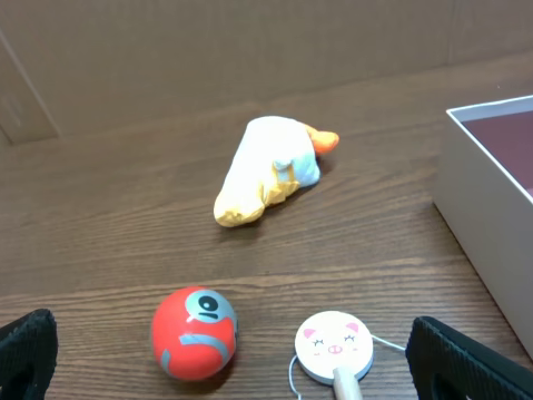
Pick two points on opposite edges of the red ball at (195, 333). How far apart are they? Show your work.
Physical span ≈ 5.5 cm
Endpoints: (151, 333), (237, 333)
Span in pixels = 237 - 151 = 86 px
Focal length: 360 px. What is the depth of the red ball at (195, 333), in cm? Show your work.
Distance from the camera = focal length · physical span / span in pixels = 360 · 5.5 / 86 = 23.0 cm
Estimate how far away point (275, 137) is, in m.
0.355
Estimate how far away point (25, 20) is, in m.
0.545
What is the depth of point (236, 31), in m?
0.534
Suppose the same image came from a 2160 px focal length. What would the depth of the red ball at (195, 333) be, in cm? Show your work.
Distance from the camera = focal length · physical span / span in pixels = 2160 · 5.5 / 86 = 138.1 cm
